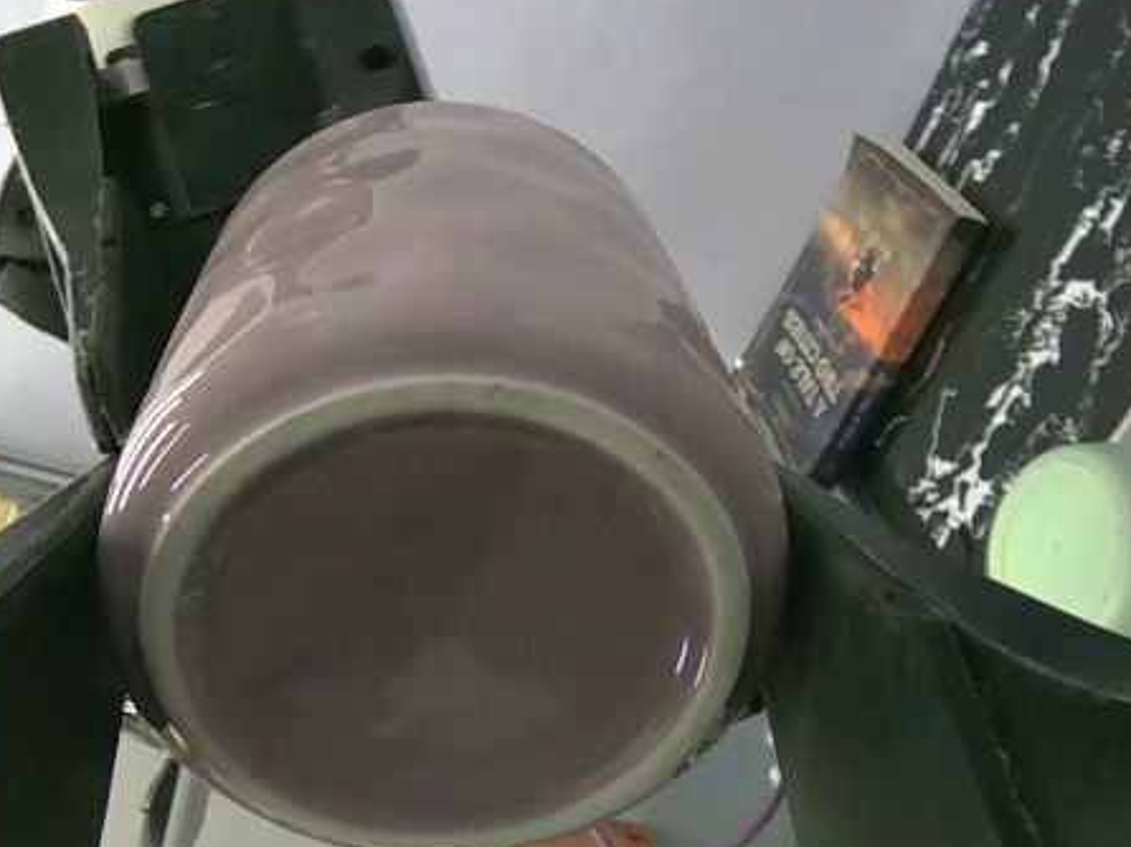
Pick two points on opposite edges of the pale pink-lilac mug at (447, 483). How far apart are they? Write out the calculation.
Actual size ≈ 7.6 cm
Opposite edges: (125, 651), (713, 346)
Size in the image = √((713 − 125)² + (651 − 346)²) = 662 px
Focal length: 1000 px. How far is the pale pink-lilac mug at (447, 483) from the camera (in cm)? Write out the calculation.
Depth = focal length × actual size / size in the image = 1000 × 7.6 / 662 = 11.5 cm
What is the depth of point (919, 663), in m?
0.085
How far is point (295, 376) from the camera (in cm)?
9.9
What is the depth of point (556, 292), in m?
0.106
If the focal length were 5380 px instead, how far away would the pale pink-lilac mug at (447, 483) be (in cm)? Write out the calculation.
Depth = focal length × actual size / size in the image = 5380 × 7.6 / 662 = 61.8 cm
